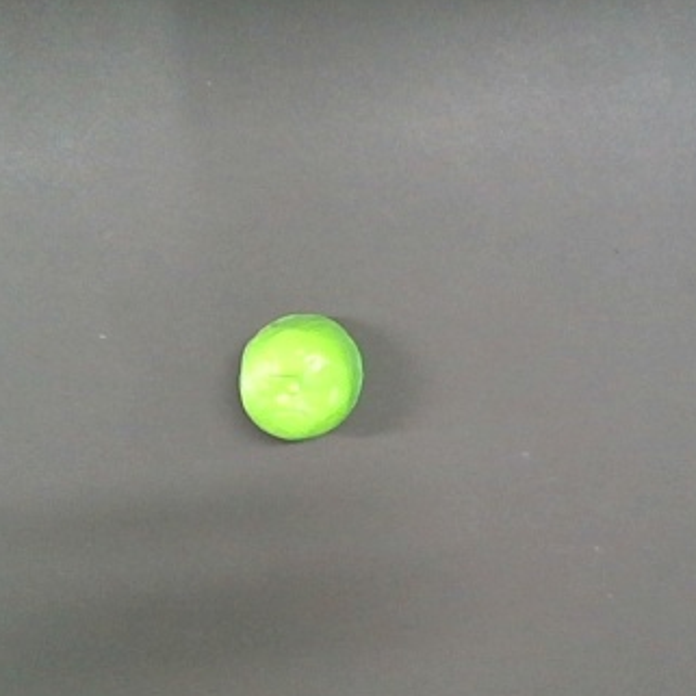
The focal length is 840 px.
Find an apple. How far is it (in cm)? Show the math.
Location: (302, 380)
Opposite edges: (301, 315), (301, 441)
Span in pixels = 441 - 315 = 126 px
Actual span: about 7.5 cm
Depth = focal length * actual span / span in pixels = 840 * 7.5 / 126 = 50.0 cm
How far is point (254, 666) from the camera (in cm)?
61.4
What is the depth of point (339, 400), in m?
0.504
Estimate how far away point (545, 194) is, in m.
0.531
